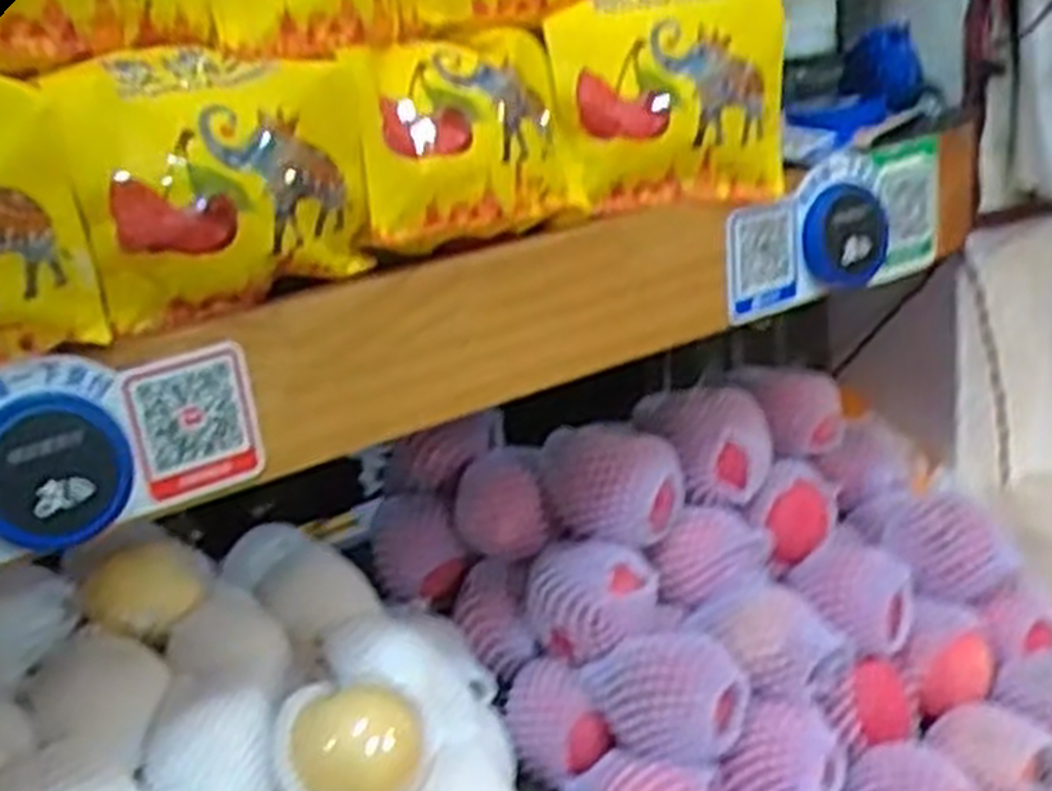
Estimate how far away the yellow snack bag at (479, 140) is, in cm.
69.3
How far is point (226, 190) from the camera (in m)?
0.588
